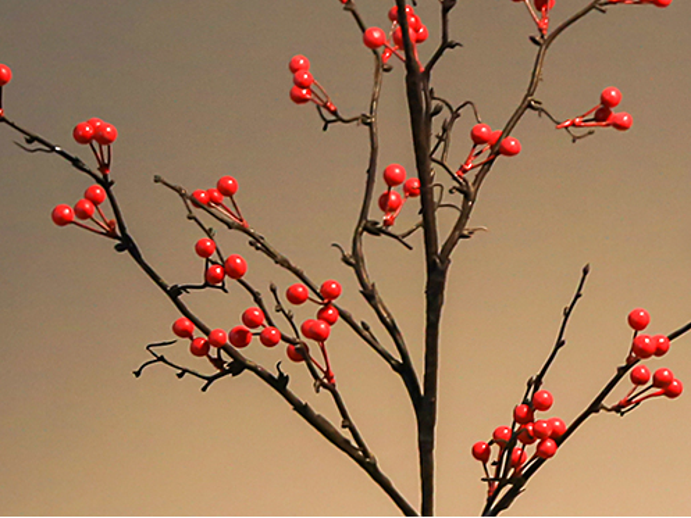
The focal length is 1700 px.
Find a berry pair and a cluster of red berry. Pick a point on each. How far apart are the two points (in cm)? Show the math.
Berry pair: pixel (602, 114), depth: about 80.3 cm
Cluster of red berry: pixel (316, 324), depth: about 77.0 cm
Difference in the image plane: about 16.4 cm
Depth difference = 80.3 - 77.0 = 3.3 cm
Distance = sqrt(difference in the image plane^2 + depth difference^2) = sqrt(16.4^2 + 3.3^2) = 16.7 cm
